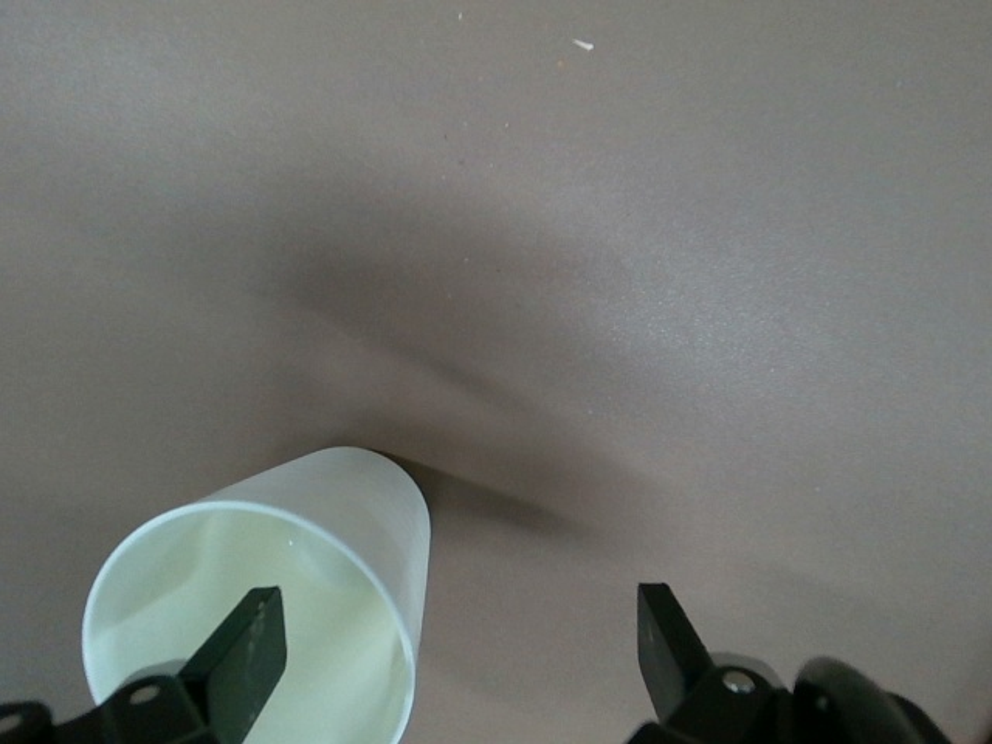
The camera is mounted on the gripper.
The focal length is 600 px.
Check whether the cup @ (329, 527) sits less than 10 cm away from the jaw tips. yes
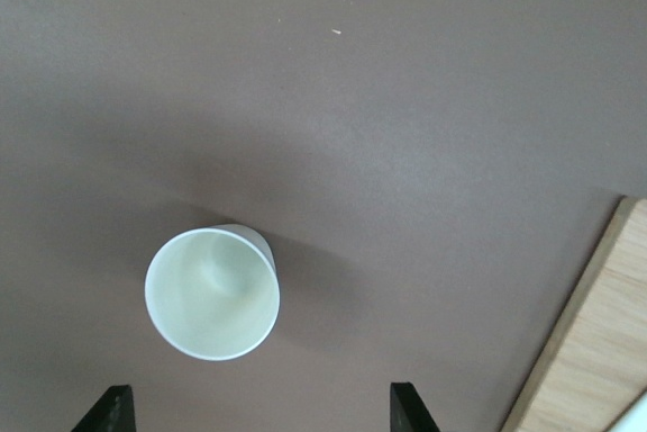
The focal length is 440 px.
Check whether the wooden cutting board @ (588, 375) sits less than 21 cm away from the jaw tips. no
